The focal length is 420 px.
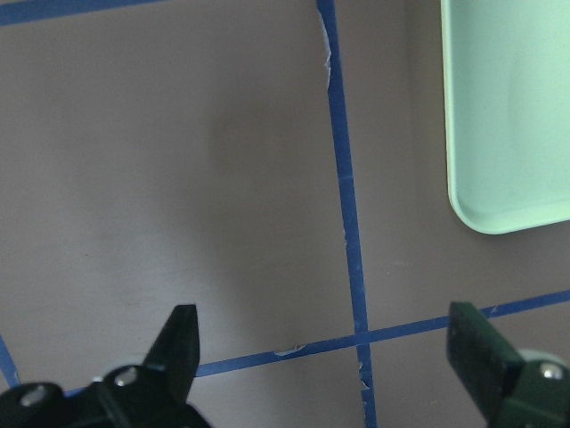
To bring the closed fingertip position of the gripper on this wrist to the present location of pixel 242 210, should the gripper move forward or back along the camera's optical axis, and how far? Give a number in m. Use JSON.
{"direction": "forward", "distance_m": 0.102}

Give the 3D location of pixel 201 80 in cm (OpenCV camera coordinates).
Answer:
(-5.1, -7.4, 23.4)

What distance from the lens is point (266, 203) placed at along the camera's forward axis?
0.261 meters

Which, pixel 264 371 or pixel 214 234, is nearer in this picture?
pixel 214 234

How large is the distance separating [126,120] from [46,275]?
4.39 inches

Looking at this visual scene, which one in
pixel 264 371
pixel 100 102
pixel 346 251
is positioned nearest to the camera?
pixel 100 102

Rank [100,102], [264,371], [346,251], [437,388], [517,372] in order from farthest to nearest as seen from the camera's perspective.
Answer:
[437,388]
[264,371]
[346,251]
[100,102]
[517,372]

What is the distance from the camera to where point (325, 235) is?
0.273m

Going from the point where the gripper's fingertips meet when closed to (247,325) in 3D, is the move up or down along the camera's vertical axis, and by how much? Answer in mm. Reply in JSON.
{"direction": "down", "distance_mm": 39}

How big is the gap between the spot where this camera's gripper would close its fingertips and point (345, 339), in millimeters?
152

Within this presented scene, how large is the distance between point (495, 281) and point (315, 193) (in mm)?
150

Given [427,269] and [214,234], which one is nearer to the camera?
[214,234]

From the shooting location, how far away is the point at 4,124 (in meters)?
0.229

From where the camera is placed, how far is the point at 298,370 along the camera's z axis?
0.303 m

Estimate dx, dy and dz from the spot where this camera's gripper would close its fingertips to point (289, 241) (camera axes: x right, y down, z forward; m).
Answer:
(-0.013, -0.020, 0.112)

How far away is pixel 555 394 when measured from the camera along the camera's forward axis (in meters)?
0.091

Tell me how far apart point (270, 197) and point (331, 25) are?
10.5 cm

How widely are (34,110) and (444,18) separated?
0.767 feet

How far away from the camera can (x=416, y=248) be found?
11.15 inches

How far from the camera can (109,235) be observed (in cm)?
25.6

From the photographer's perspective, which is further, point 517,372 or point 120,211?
point 120,211

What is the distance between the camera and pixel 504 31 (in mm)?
244

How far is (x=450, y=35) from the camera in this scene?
0.779ft

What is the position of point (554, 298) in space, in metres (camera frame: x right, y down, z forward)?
(0.196, 0.064, 0.310)

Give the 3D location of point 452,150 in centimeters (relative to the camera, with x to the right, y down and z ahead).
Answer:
(9.8, -3.8, 25.5)
